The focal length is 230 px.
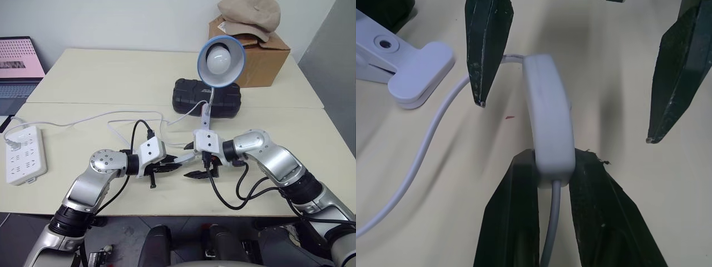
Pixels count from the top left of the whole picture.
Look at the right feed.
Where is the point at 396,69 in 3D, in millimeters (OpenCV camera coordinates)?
(-109, -50, 179)

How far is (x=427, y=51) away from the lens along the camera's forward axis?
19.6 cm

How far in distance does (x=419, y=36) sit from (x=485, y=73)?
184mm

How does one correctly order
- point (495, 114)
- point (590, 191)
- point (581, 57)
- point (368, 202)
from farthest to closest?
1. point (581, 57)
2. point (495, 114)
3. point (368, 202)
4. point (590, 191)

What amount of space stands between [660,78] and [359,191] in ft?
0.60

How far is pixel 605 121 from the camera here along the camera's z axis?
170 mm

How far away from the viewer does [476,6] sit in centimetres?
9.0

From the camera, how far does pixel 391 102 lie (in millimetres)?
186

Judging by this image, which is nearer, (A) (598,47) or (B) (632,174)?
(B) (632,174)

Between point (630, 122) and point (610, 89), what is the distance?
3.4cm

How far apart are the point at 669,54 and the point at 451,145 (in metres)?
0.14

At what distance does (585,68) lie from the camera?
201 millimetres

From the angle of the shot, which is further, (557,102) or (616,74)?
(616,74)

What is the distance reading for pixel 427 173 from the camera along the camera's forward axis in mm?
150

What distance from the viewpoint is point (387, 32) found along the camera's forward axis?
18.3 centimetres

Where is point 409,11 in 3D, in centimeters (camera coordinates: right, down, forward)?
(-13.9, -13.6, 25.2)

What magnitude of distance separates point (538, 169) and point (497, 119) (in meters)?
0.10

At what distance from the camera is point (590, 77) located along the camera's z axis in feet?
0.64

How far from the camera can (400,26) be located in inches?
9.48

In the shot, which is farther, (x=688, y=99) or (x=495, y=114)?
(x=495, y=114)

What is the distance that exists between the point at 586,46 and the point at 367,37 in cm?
18.3

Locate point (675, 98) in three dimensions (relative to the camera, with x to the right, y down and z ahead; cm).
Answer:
(5.4, -1.3, 8.7)

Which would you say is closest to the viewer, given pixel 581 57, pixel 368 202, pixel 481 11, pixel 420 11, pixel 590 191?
pixel 590 191
